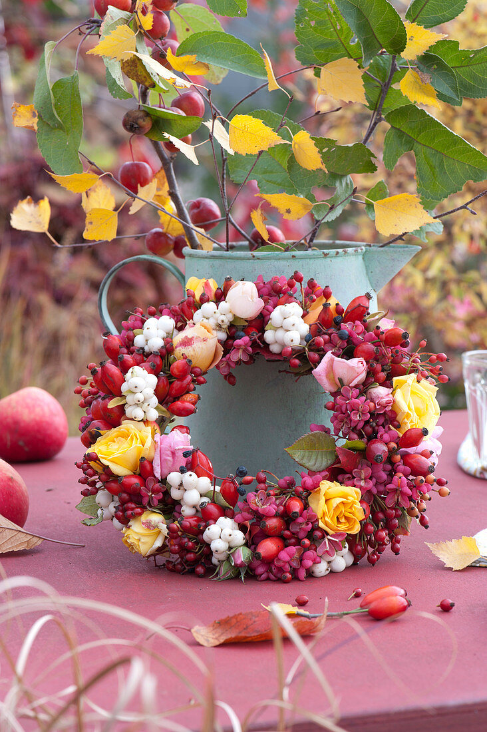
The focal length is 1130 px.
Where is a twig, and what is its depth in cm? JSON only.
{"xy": [176, 195], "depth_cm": 90.1}
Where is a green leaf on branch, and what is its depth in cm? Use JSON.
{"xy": [65, 131], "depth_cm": 83.4}
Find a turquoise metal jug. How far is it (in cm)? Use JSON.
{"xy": [263, 382], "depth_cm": 84.0}
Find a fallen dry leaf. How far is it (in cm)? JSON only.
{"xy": [251, 629], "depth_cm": 68.9}
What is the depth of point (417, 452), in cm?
77.8
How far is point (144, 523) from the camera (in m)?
0.773
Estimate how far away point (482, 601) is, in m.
0.738
